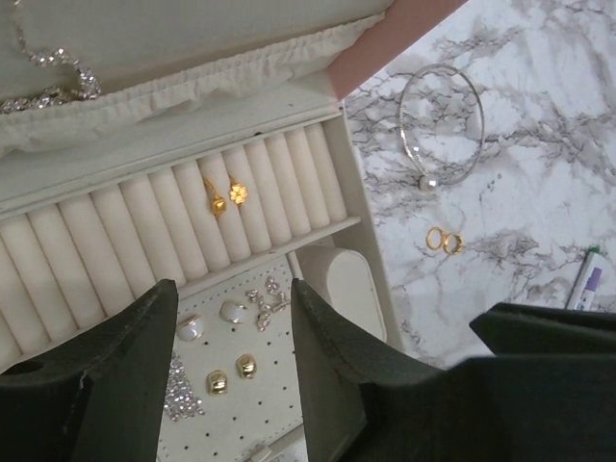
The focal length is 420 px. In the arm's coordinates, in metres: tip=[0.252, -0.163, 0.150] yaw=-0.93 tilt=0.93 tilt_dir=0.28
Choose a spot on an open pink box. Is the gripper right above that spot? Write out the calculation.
Open pink box: at (380, 43)
Spot straight below the gripper: (179, 271)
Gap right in the picture: about 0.079 m
Gap up in the picture: about 0.106 m
Picture right, in the arm's axes = (cos(yaw), sin(yaw)) = (cos(-0.93), sin(-0.93)) = (0.598, -0.802)
Picture up, in the arm's axes = (-sin(yaw), cos(yaw)) = (0.802, 0.598)
Move = gap right * picture right + gap up * picture up = 0.079 * (0.598, -0.802) + 0.106 * (0.802, 0.598) = (0.132, 0.000) m
Goal = tip + move = (0.252, -0.163) + (0.132, 0.000) = (0.384, -0.163) m
Length of the move = sqrt(0.132^2 + 0.000^2) = 0.132 m
Lined up (within 0.02 m)? 0.132 >= 0.02, so no
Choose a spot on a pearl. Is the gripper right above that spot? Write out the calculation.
Pearl: at (443, 125)
Spot straight below the gripper: (179, 271)
Gap right in the picture: about 0.265 m
Gap up in the picture: about 0.114 m
Picture right, in the arm's axes = (cos(yaw), sin(yaw)) = (cos(-0.93), sin(-0.93)) = (0.598, -0.802)
Picture up, in the arm's axes = (-sin(yaw), cos(yaw)) = (0.802, 0.598)
Move = gap right * picture right + gap up * picture up = 0.265 * (0.598, -0.802) + 0.114 * (0.802, 0.598) = (0.250, -0.144) m
Goal = tip + move = (0.252, -0.163) + (0.250, -0.144) = (0.502, -0.307) m
Length of the move = sqrt(0.250^2 + (-0.144)^2) = 0.289 m
Lined up (within 0.02 m)? 0.289 >= 0.02, so no
